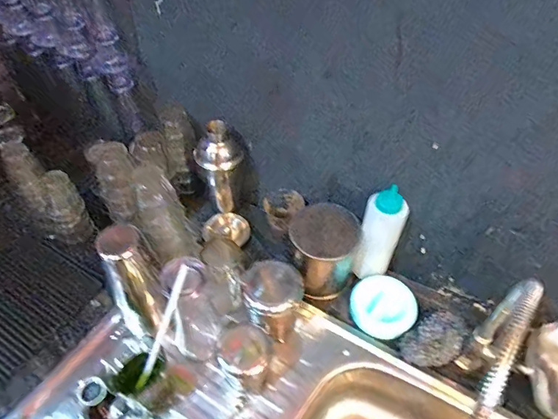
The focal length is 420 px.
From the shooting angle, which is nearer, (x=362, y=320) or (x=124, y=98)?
(x=362, y=320)

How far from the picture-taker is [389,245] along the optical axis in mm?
665

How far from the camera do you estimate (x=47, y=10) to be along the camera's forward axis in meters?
0.769

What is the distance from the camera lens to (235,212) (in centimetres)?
82.2

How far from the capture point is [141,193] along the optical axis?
576 millimetres

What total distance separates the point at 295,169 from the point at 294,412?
0.391 metres

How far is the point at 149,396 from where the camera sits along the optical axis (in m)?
0.571

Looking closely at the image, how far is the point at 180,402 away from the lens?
1.962ft

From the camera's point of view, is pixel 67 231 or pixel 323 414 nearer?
pixel 323 414

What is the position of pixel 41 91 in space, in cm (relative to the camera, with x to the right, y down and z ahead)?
(-52.9, -26.3, 95.7)

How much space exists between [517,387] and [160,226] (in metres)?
0.622

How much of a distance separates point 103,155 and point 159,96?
0.199 m

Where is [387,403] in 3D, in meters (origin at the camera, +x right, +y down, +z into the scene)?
(0.183, 0.327, 0.699)

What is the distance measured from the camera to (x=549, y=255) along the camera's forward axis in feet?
1.852

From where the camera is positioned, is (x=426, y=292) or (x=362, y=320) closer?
(x=362, y=320)

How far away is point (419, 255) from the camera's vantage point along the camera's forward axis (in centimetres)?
71.0

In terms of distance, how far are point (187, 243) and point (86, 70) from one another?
1.337ft

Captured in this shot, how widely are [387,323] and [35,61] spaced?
87.1cm

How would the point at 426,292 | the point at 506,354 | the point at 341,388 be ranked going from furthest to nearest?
the point at 426,292 > the point at 341,388 > the point at 506,354

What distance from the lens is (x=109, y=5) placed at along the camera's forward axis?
2.272 ft

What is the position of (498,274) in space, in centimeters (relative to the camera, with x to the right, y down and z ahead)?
(32.6, 9.8, 61.8)

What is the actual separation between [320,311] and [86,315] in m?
0.388

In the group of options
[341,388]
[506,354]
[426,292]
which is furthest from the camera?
[426,292]
